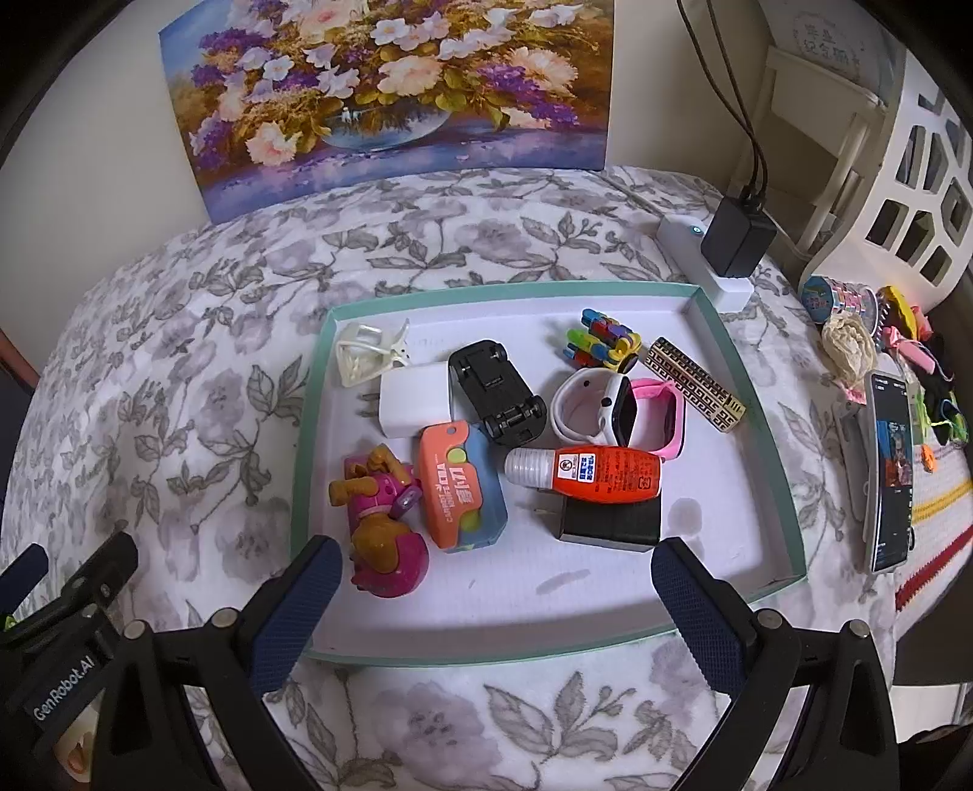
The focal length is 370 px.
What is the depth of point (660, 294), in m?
0.260
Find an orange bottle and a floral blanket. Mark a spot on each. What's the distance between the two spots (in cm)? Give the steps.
Orange bottle: at (596, 473), depth ≈ 16.6 cm
Floral blanket: at (200, 501), depth ≈ 21.2 cm
Offset across the image ≈ 26.8 cm
Depth offset = 21.2 - 16.6 = 4.6 cm
Distance = sqrt(offset across the image^2 + depth offset^2) = sqrt(26.8^2 + 4.6^2) = 27.2 cm
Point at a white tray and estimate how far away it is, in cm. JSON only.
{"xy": [532, 594], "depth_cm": 18.7}
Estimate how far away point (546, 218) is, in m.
0.330
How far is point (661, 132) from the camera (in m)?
0.377
